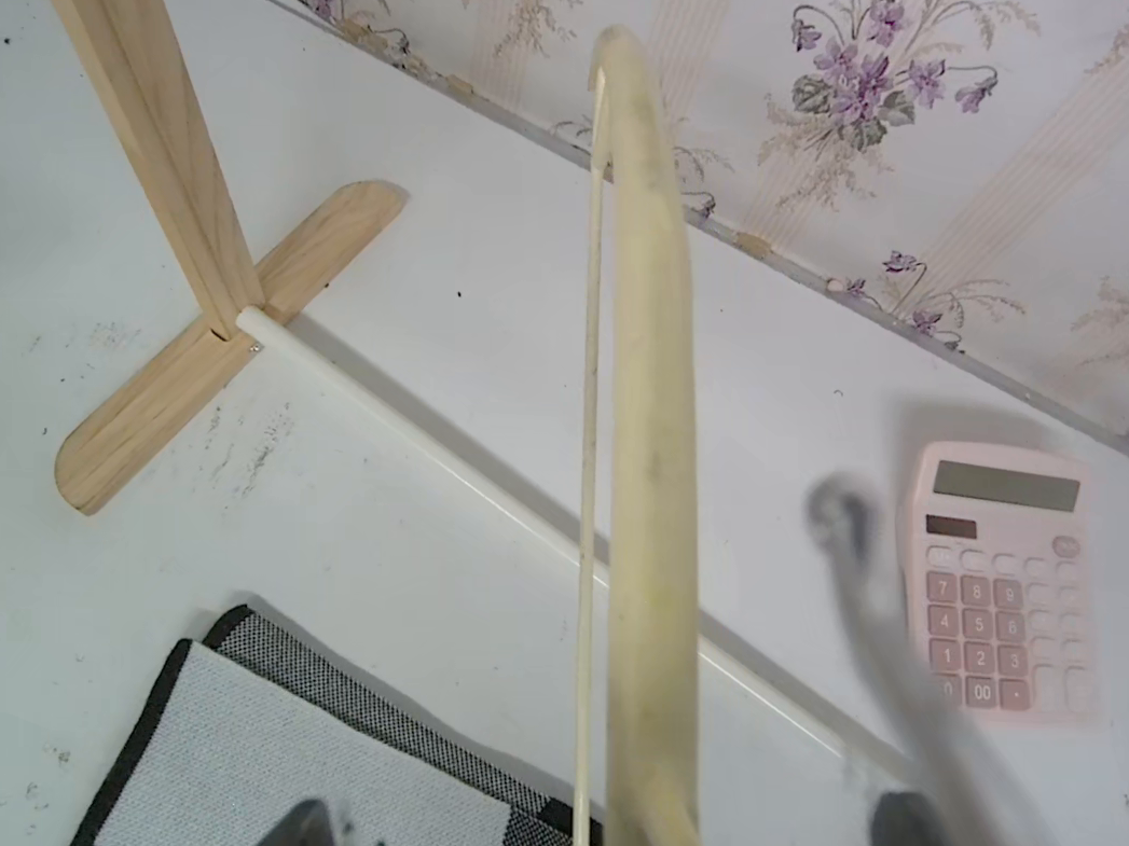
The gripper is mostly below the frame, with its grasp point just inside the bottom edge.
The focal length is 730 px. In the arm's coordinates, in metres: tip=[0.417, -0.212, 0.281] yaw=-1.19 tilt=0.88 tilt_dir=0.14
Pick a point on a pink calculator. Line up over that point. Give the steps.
Pink calculator: at (997, 532)
Spot straight below the gripper: (614, 829)
Error right in the picture: about 0.302 m
Error up in the picture: about 0.109 m
Picture right, in the arm's axes = (cos(yaw), sin(yaw)) = (cos(-1.19), sin(-1.19)) = (0.372, -0.928)
Picture up, in the arm's axes = (-sin(yaw), cos(yaw)) = (0.928, 0.372)
Move = error right * picture right + error up * picture up = 0.302 * (0.372, -0.928) + 0.109 * (0.928, 0.372) = (0.213, -0.240) m
Target = tip + move = (0.417, -0.212) + (0.213, -0.240) = (0.630, -0.452) m
Length of the move = sqrt(0.213^2 + (-0.240)^2) = 0.321 m
Lined up before the move (within 0.02 m)? 0.321 >= 0.02, so no
